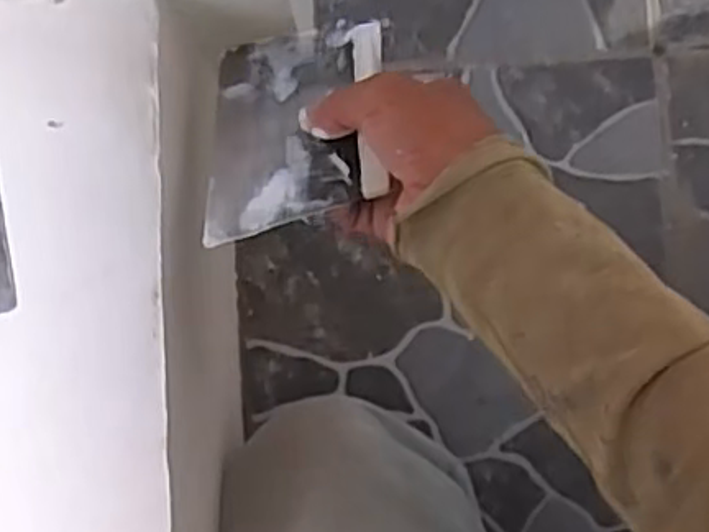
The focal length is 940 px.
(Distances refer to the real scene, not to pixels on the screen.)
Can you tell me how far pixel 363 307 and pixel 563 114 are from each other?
0.203 m

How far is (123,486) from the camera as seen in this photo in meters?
0.456

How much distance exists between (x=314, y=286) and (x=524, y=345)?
308mm

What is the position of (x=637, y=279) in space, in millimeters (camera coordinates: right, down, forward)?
(112, 6, 378)

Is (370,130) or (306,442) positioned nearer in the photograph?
(370,130)

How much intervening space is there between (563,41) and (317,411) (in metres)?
0.330

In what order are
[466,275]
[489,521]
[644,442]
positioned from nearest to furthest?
1. [644,442]
2. [466,275]
3. [489,521]

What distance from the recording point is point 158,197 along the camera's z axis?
47.0 centimetres

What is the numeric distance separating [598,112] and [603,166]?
0.041 metres

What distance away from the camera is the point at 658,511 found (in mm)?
355

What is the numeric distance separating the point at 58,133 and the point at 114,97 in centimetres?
3.4

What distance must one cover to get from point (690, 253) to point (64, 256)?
17.23 inches

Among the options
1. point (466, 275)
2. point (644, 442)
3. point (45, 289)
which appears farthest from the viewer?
point (45, 289)

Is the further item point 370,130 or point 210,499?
point 210,499

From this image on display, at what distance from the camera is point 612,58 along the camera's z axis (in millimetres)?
701

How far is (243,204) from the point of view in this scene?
0.476 meters

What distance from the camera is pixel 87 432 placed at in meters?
0.456

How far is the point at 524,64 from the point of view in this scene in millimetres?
701

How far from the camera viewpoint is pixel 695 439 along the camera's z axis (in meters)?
0.348

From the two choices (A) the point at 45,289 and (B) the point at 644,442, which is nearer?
(B) the point at 644,442

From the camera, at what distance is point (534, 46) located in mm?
703

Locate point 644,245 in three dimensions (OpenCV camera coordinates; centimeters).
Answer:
(20.4, -1.4, 67.7)

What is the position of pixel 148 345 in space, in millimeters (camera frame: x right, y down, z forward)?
(-101, 39, 458)
